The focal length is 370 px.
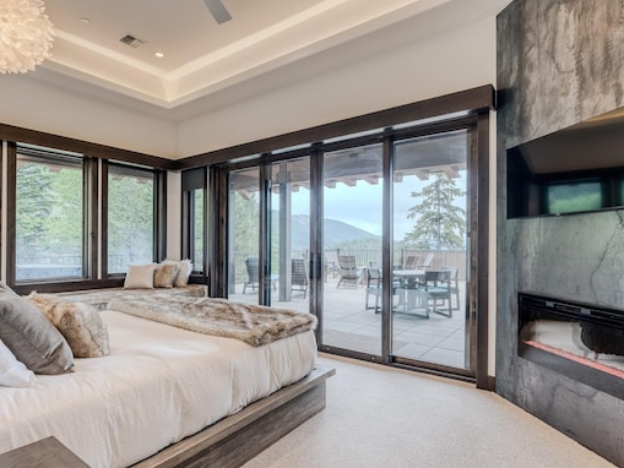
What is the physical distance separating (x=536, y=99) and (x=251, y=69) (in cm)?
293

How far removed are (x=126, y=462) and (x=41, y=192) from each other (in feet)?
14.2

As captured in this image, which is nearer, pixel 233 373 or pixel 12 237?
pixel 233 373

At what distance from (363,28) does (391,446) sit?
3.44m

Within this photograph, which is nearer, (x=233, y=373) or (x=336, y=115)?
(x=233, y=373)

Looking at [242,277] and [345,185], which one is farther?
[242,277]

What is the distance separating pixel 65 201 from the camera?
480cm

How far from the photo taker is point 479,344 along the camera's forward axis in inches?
130

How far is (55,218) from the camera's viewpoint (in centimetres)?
468

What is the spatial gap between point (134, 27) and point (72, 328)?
360cm

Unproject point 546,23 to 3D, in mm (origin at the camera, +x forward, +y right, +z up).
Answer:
(2808, 1718, 1544)

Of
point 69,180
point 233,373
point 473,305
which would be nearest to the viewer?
point 233,373

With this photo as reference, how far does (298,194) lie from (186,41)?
7.32ft

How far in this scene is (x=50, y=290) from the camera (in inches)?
174

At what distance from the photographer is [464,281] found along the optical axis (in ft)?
11.5

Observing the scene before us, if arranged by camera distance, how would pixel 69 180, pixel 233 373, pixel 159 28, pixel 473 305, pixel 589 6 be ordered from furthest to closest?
1. pixel 69 180
2. pixel 159 28
3. pixel 473 305
4. pixel 589 6
5. pixel 233 373

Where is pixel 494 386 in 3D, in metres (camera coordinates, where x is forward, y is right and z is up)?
(3.18, 1.56, -1.31)

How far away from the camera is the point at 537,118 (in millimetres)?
2875

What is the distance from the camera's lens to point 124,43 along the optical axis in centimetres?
436

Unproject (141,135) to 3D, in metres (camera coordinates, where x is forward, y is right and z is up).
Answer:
(5.55, -2.60, 1.50)

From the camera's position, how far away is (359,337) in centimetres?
421

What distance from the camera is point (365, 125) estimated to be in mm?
3808

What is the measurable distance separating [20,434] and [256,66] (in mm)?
4018
